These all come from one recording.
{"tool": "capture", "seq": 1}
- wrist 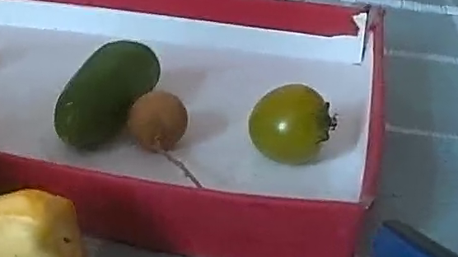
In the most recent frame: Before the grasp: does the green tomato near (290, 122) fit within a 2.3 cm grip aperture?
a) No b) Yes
a
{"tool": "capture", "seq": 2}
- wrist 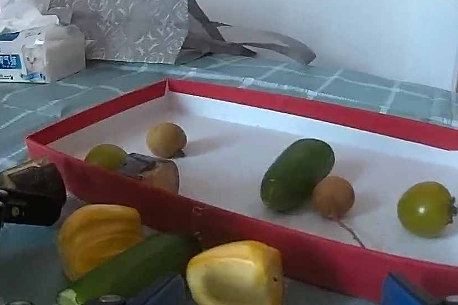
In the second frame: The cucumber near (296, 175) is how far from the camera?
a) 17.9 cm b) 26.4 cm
b
